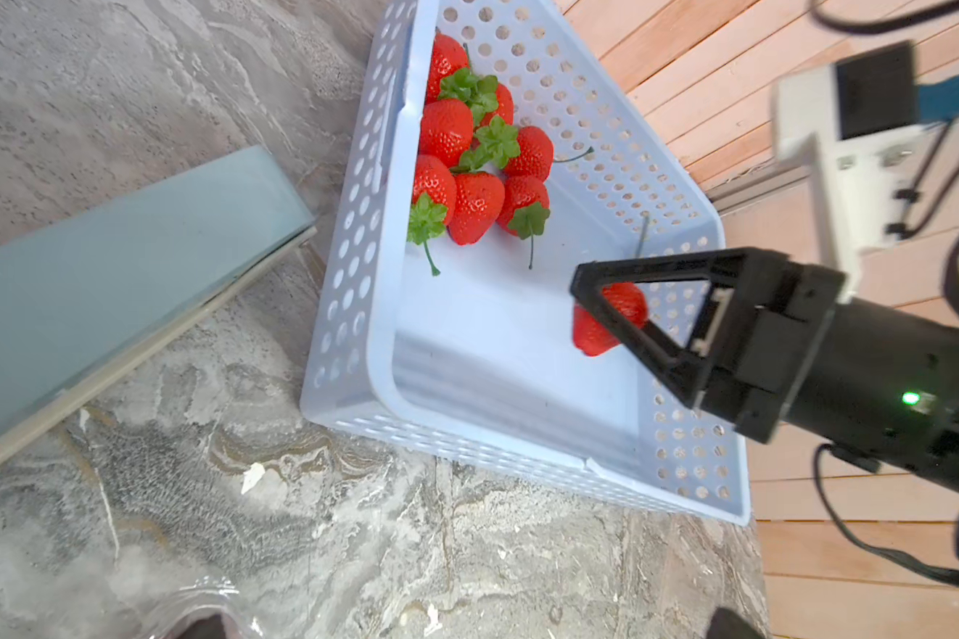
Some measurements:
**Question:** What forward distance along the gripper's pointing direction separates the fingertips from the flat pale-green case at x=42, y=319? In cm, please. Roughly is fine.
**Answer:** 5 centimeters

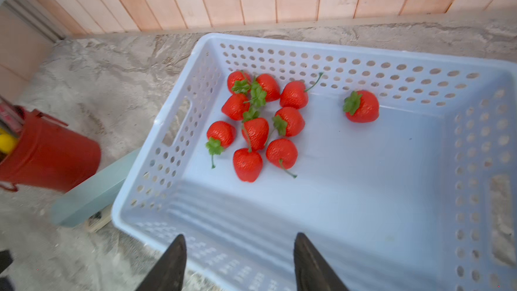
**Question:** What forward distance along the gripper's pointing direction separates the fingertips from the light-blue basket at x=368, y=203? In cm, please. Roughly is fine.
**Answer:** 11 centimeters

